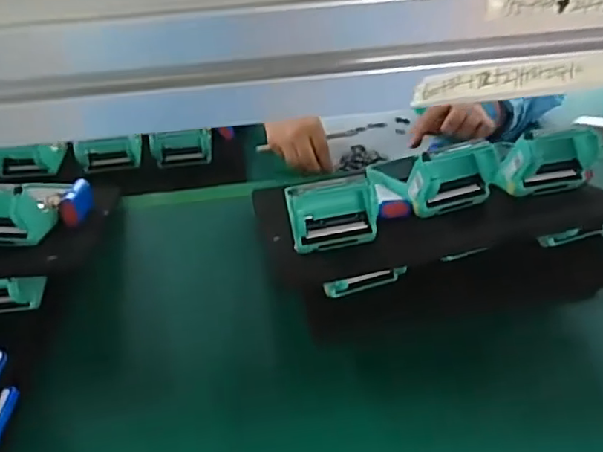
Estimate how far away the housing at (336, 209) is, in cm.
50.4
